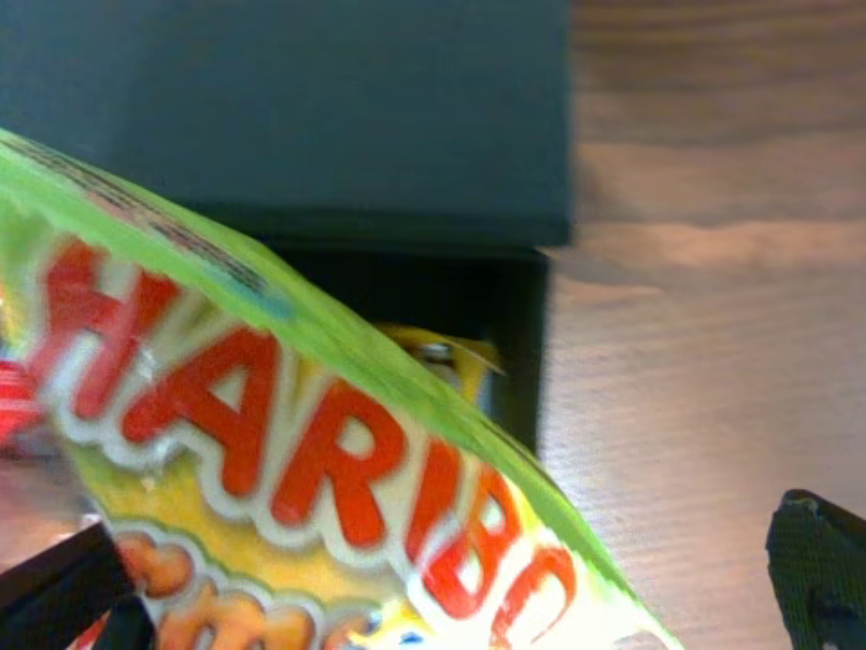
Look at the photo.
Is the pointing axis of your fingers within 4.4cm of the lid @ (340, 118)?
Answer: No.
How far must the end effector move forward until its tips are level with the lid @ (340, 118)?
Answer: 4.0cm.
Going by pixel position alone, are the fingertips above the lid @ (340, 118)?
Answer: No.
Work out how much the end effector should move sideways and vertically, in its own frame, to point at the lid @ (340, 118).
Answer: Left 2.6cm, up 6.1cm.
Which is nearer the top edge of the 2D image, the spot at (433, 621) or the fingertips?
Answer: The fingertips.
